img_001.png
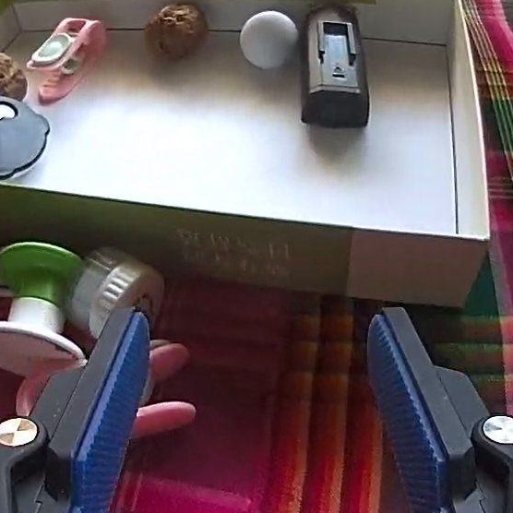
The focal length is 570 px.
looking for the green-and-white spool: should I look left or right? Left.
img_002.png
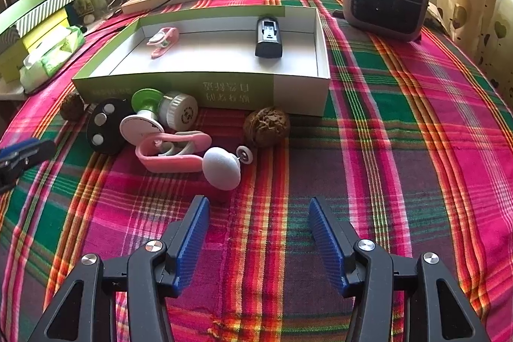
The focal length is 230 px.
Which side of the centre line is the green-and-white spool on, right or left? Left.
